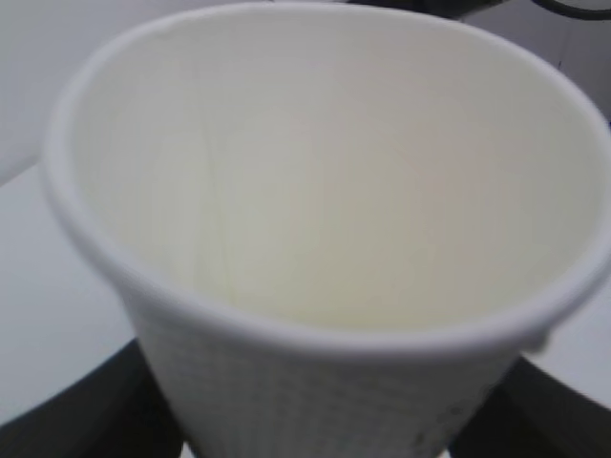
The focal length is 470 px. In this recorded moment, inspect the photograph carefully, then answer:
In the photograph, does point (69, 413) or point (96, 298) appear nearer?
point (69, 413)

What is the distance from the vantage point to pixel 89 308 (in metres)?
0.338

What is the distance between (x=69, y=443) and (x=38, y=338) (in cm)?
29.6

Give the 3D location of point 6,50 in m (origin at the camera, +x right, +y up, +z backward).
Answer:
(-0.284, 0.155, -0.448)

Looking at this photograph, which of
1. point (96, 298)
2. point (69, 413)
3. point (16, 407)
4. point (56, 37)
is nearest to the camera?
point (69, 413)

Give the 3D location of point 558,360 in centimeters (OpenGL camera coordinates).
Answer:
(15.7, -9.1, -29.4)

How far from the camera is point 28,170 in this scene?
1.636ft

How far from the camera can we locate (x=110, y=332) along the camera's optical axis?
1.050 feet

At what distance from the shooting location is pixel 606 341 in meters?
0.304

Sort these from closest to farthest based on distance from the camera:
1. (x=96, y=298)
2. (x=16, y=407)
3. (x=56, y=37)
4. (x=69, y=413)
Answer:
1. (x=69, y=413)
2. (x=16, y=407)
3. (x=96, y=298)
4. (x=56, y=37)

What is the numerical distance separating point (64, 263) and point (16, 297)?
0.041 meters

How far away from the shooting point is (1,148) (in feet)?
1.550

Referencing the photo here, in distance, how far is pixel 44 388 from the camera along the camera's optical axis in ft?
0.926

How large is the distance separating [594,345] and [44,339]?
0.357m

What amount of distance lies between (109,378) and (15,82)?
1.606 ft

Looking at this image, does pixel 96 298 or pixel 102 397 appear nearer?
pixel 102 397

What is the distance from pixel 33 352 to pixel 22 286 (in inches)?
2.84

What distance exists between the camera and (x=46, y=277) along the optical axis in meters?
0.365

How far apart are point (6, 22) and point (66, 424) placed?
0.494 metres

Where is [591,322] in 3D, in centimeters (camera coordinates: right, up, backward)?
(19.0, -7.3, -31.6)

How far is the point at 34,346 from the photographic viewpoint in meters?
0.309

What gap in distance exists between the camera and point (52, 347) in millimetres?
309

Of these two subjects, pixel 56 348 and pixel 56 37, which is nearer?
pixel 56 348
